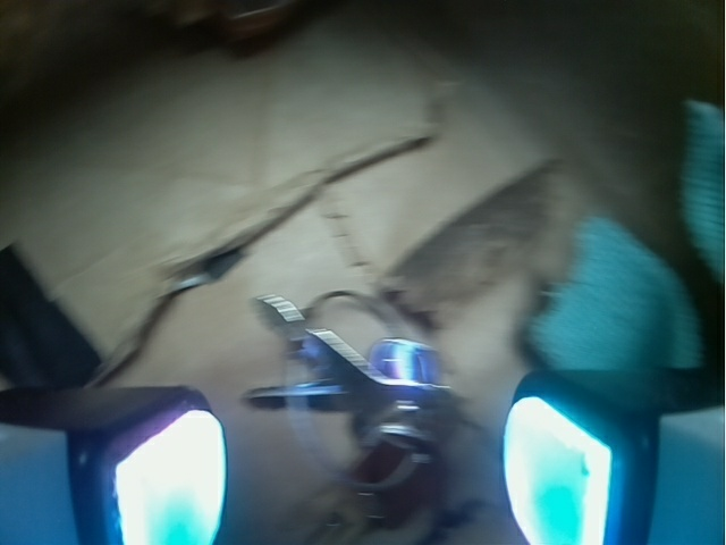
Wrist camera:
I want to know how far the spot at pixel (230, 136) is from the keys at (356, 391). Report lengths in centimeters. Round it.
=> Just about 9 cm.
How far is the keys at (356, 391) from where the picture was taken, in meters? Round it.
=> It's roughly 0.11 m from the lens.
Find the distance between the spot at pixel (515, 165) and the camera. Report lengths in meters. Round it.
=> Close to 0.13 m.
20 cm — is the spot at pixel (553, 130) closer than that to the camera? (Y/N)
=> Y
